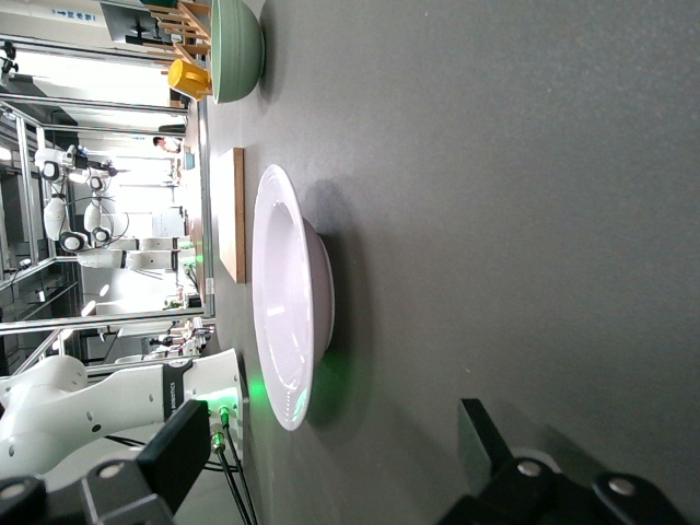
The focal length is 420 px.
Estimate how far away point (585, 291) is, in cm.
12.2
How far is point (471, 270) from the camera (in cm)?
17.0
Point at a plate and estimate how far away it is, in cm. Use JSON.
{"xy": [292, 278], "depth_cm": 39.5}
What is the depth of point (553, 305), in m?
0.133
